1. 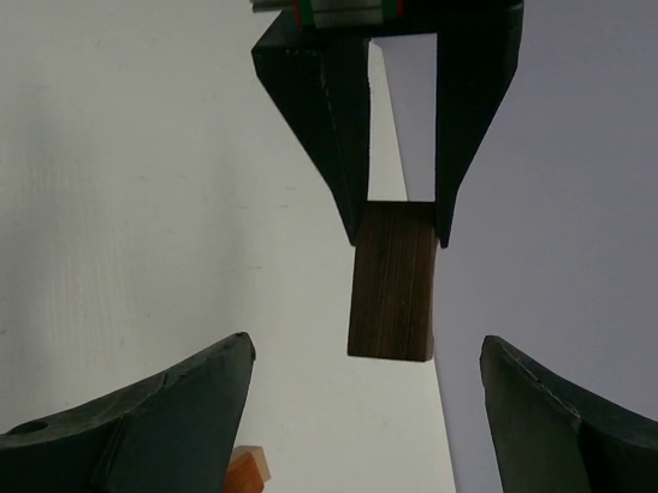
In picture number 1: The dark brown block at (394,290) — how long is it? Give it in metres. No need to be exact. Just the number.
0.06
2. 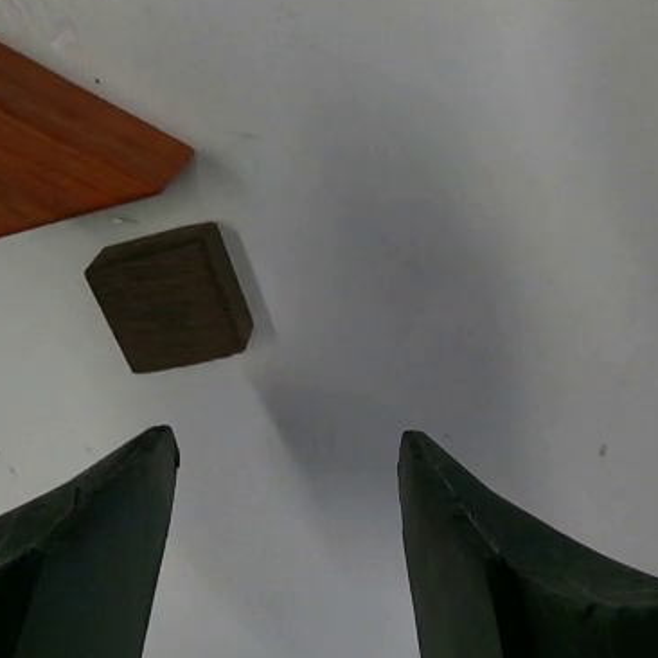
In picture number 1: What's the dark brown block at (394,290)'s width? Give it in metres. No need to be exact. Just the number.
0.03
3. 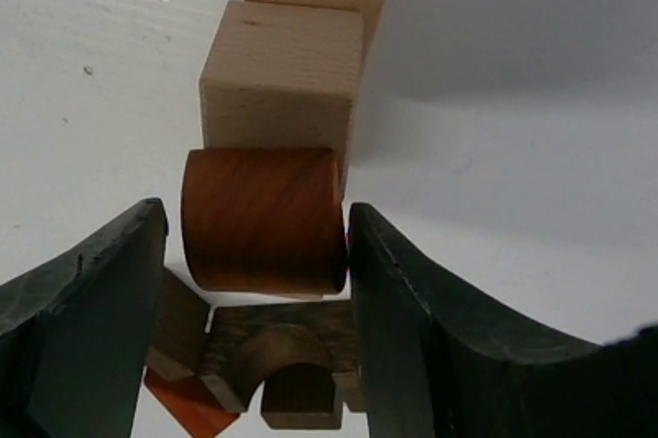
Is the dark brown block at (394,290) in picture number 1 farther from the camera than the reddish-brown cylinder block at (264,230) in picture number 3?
yes
